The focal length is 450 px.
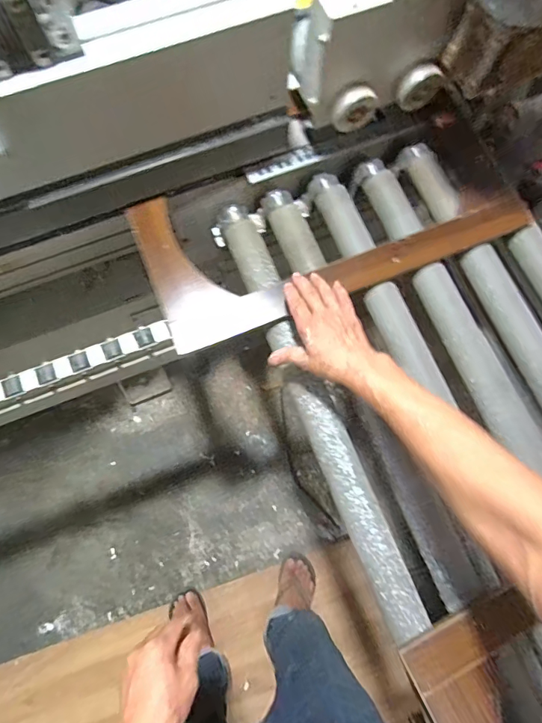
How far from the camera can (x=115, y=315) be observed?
1.054m

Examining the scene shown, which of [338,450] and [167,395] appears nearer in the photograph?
[338,450]

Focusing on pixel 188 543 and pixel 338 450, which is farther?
pixel 188 543

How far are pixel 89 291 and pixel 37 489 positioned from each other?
0.790 metres

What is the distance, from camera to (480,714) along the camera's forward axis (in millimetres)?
538

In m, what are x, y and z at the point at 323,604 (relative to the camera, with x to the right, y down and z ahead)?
(0.146, 0.689, 1.326)

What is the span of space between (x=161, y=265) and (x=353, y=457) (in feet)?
1.278

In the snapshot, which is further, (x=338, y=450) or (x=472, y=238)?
(x=472, y=238)

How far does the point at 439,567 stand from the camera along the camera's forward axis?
0.607 meters

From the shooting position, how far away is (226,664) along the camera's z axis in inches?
48.53

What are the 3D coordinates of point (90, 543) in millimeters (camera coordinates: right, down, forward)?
(-572, 569, 1419)

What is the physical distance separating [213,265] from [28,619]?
1.256 meters

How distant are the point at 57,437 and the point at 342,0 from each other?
1442mm

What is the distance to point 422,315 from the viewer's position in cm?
70.1

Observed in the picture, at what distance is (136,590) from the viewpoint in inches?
55.04

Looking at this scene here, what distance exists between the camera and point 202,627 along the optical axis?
1246 millimetres

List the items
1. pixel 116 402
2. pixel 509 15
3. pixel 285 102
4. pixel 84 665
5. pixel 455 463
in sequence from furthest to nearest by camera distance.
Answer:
pixel 116 402 > pixel 84 665 > pixel 285 102 > pixel 509 15 > pixel 455 463

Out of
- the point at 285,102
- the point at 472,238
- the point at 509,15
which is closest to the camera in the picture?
the point at 509,15

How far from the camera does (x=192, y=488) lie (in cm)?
147.8

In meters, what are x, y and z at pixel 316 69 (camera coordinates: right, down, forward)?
(0.061, -0.393, 0.585)

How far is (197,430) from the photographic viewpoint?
1.506m

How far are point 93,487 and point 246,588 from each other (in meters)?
0.582

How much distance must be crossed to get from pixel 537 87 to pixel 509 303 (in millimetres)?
434
